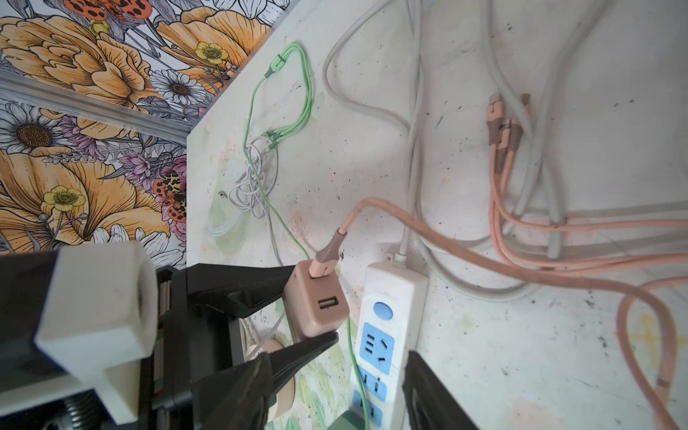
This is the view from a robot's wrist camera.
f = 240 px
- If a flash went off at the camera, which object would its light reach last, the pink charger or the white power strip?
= the white power strip
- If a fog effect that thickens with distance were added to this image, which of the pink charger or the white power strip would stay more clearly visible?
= the pink charger
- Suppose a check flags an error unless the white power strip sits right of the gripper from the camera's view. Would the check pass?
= yes
